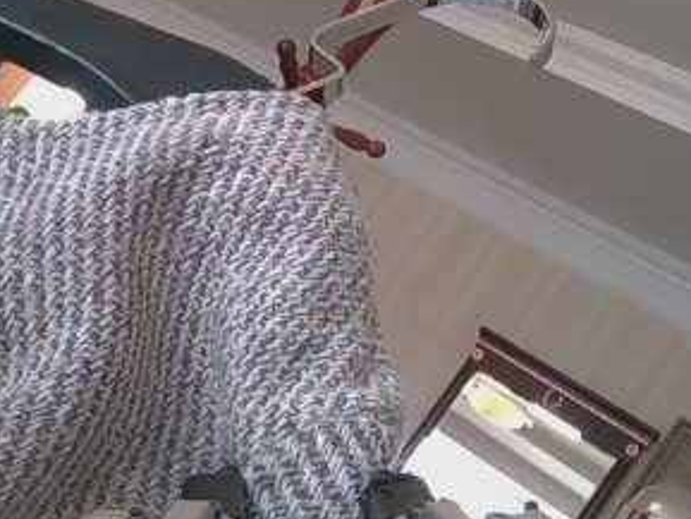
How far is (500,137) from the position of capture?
372.5 centimetres

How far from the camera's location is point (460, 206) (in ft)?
13.307

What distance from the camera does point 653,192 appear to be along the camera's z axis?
3.326 metres

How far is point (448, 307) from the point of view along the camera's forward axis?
3.889 meters

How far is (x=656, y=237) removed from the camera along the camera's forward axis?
11.865 feet

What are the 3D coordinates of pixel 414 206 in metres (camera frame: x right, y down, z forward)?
(0.292, -0.225, 4.112)

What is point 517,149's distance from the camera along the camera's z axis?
3.719 m

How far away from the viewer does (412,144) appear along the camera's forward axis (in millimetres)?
4225

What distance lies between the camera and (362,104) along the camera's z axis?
4312 millimetres

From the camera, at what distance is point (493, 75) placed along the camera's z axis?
329.6cm

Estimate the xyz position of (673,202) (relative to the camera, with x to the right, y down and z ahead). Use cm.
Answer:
(110.7, -19.4, 330.9)

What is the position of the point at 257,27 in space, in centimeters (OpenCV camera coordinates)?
(-41.9, -108.3, 438.5)
